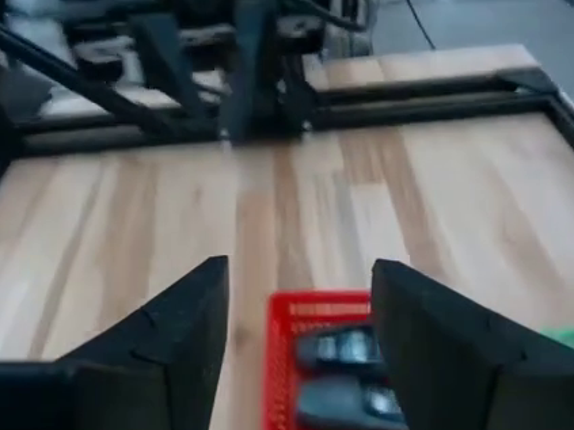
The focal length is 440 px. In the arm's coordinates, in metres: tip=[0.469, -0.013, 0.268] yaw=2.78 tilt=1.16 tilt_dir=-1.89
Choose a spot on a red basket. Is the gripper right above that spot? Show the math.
Red basket: pixel (301, 311)
Going straight down, the gripper lands: below the image
Gap right in the image: about 0.002 m
Gap up in the image: about 0.130 m
Image right, in the arm's axes = (cos(yaw), sin(yaw)) = (cos(2.78), sin(2.78)) = (-0.935, 0.354)
Image up, in the arm's axes = (-sin(yaw), cos(yaw)) = (-0.354, -0.935)
Move = gap right * image right + gap up * image up = 0.002 * (-0.935, 0.354) + 0.130 * (-0.354, -0.935) = (-0.048, -0.121) m
New position = tip + move = (0.469, -0.013) + (-0.048, -0.121) = (0.421, -0.134) m
Length of the move = sqrt((-0.048)^2 + (-0.121)^2) = 0.130 m
Lined up (within 0.02 m)? 0.130 >= 0.02, so no
